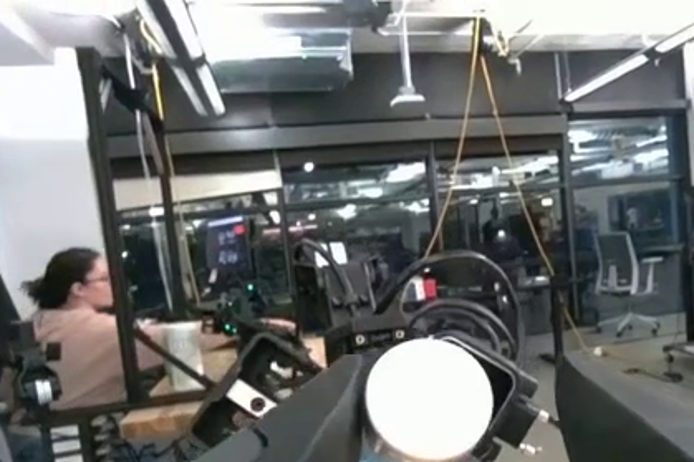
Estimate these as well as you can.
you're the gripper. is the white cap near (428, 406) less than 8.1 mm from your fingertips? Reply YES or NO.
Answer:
NO
